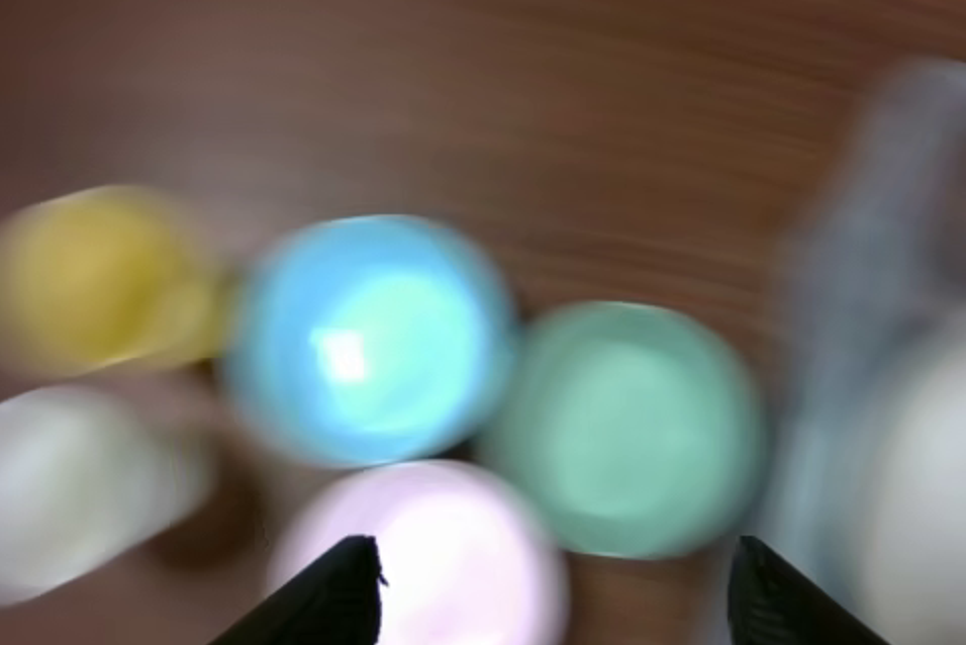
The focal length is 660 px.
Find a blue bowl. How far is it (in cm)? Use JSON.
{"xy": [370, 346], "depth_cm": 35.6}
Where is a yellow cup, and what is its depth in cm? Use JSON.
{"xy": [98, 294], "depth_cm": 28.7}
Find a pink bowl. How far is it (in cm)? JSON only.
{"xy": [473, 593], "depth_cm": 33.4}
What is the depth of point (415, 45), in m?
0.387
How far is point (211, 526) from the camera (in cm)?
34.0
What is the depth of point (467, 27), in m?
0.390
